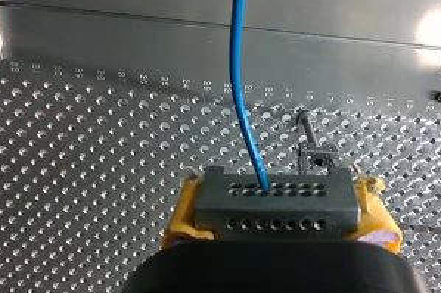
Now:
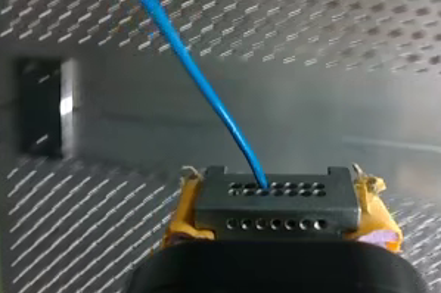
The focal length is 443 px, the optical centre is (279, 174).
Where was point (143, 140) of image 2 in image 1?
[88, 36]
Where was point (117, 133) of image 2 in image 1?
[57, 28]
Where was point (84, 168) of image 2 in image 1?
[22, 70]
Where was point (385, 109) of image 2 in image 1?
[348, 1]
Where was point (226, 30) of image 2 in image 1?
out of view
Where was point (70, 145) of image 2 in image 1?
[2, 44]
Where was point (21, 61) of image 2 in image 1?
out of view
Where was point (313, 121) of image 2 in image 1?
[273, 14]
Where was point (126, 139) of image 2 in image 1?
[68, 35]
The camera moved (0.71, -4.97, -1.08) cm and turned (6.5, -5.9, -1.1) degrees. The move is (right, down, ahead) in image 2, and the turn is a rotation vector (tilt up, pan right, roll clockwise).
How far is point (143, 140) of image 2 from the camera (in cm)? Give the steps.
Match in image 1: (88, 36)
Lens distortion: small
With the camera's turn undone = (88, 36) rotated by (-6.5, 5.9, 1.1) degrees = (146, 91)
Shift in y = 91 - 140 = -49 px
Pixels from centre = 91 - 174 = -83 px
Depth = (focal length × move down - pixels from centre × move ahead) / shift = (443 × (-4.97) - (-83) × (-1.08)) / (-49) = (-2201.71 - 89.64) / (-49) = -2291.35 / (-49) = 46.8 cm
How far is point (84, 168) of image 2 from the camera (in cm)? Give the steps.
Match in image 1: (22, 70)
Lens distortion: small
With the camera's turn undone = (22, 70) rotated by (-6.5, 5.9, 1.1) degrees = (85, 122)
Shift in y = 122 - 168 = -46 px
Pixels from centre = 122 - 174 = -52 px
Depth = (focal length × move down - pixels from centre × move ahead) / shift = (443 × (-4.97) - (-52) × (-1.08)) / (-46) = (-2201.71 - 56.16) / (-46) = -2257.87 / (-46) = 49.1 cm
